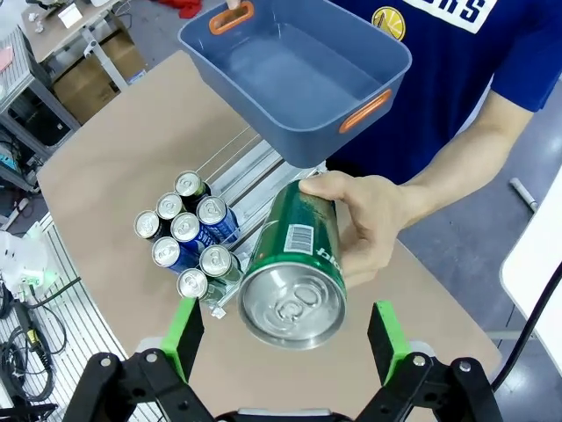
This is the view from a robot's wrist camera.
Question: Find the depth of the dark can at 215,214. Round it. Reply in plain English.
Answer: Around 52 cm.

Question: At what distance from the camera does the green can at 290,286 appear? Round it. Reply in plain English.
Answer: That's 19 cm.

Question: Jaw opening for the dark can at 215,214? Round it. Reply in plain English.
Answer: 5 cm or so.

